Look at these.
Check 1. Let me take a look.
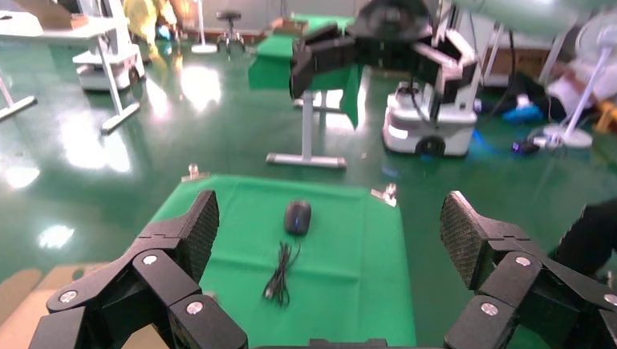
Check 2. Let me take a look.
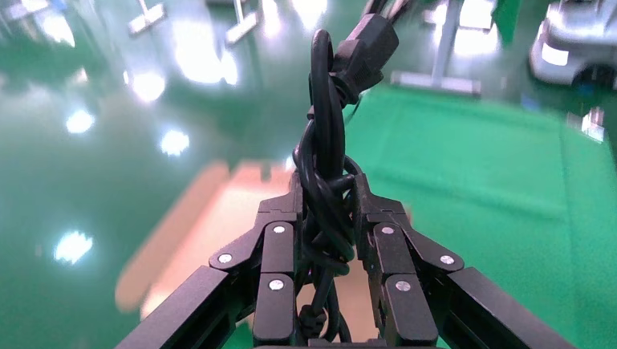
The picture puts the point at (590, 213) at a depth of 0.58 m.
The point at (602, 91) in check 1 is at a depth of 2.67 m.
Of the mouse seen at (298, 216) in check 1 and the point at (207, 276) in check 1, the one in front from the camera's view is the point at (207, 276) in check 1.
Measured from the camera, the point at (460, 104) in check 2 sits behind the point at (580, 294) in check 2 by 0.33 m.
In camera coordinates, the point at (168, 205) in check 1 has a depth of 0.85 m.
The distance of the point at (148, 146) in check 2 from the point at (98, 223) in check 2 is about 0.20 m.
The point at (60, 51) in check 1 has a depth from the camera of 4.28 m.
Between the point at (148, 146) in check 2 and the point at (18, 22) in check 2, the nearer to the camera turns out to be the point at (148, 146) in check 2.
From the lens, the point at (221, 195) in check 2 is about 0.63 m away.
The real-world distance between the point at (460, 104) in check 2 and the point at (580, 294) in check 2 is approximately 0.47 m.
